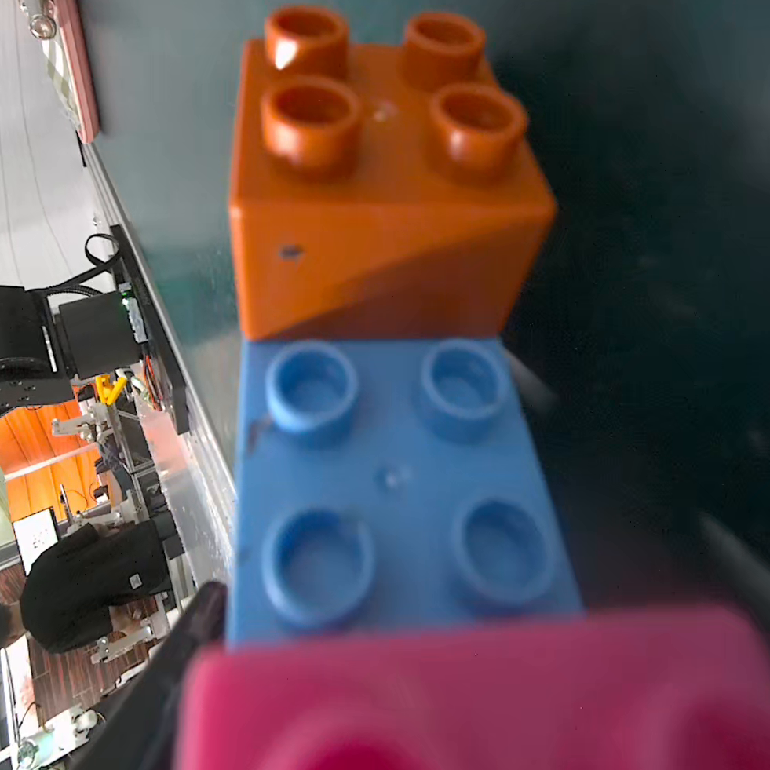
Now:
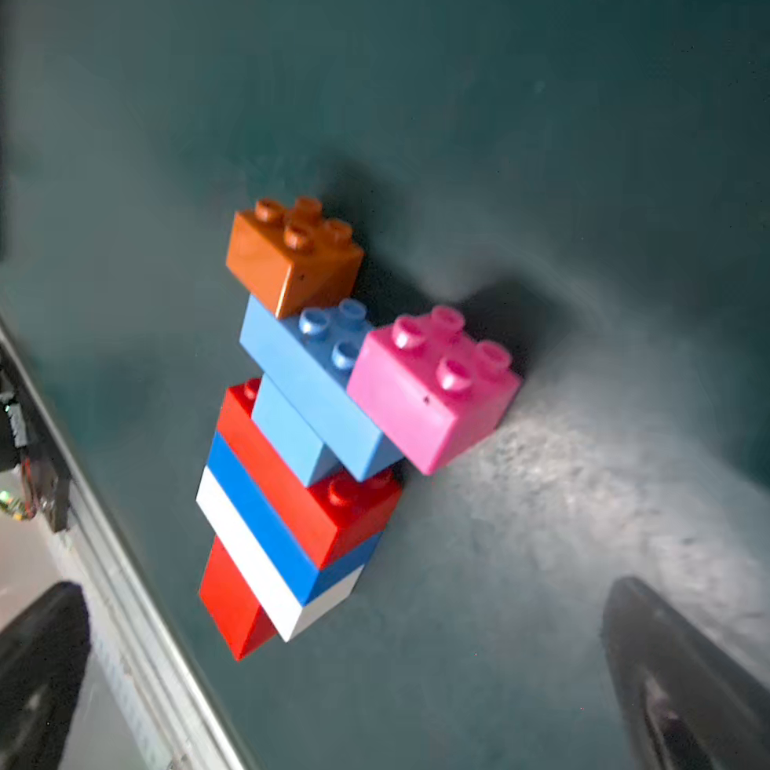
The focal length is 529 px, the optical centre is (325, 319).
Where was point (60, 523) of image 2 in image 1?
[182, 426]
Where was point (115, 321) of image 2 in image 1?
[196, 231]
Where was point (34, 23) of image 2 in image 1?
out of view
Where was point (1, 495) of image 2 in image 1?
[139, 381]
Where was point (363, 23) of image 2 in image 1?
out of view
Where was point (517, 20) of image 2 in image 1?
out of view
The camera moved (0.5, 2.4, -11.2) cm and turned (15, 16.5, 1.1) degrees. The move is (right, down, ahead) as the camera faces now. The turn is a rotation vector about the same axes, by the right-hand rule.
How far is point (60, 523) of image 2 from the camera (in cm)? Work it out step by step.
In image 1: (182, 426)
Lens distortion: small, but non-square pixels can throw off triangulation
Estimated depth ≈ 45.5 cm
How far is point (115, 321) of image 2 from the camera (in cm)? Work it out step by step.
In image 1: (196, 231)
Lens distortion: small
Without the rotation = (196, 231) rotated by (-15, -16.5, -1.1) degrees = (18, 374)
Shift in x = 18 − 115 = -97 px
Pixels from centre = 18 − 325 = -307 px
Depth = (focal length × move right − pixels from centre × move ahead) ÷ shift = (529 × 0.5 − (-307) × (-11.2)) ÷ (-97) = (264.5 − 3438.4) ÷ (-97) = -3173.9 ÷ (-97) = 32.7 cm
